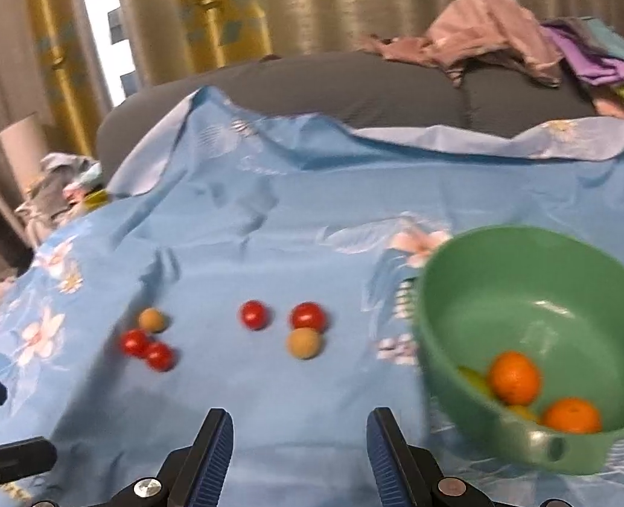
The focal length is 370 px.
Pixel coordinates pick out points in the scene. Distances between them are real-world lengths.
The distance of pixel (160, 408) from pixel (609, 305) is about 15.8 inches.
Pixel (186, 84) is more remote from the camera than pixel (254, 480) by 20.0 inches.
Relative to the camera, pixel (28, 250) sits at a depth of 47.5 inches.
